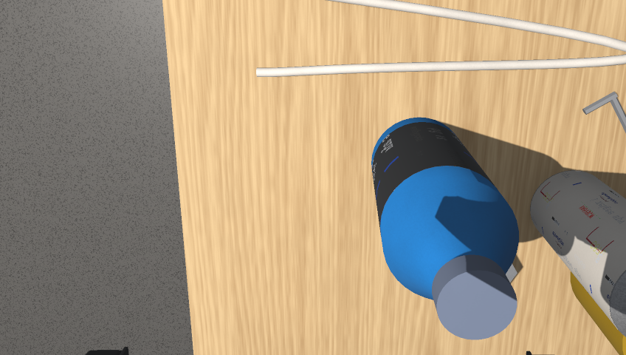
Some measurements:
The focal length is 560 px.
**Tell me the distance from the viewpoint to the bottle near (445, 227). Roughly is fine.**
about 9 in

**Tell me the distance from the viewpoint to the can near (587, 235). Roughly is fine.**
about 12 in

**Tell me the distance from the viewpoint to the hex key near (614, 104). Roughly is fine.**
about 14 in

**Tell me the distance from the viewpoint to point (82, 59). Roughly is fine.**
about 45 in

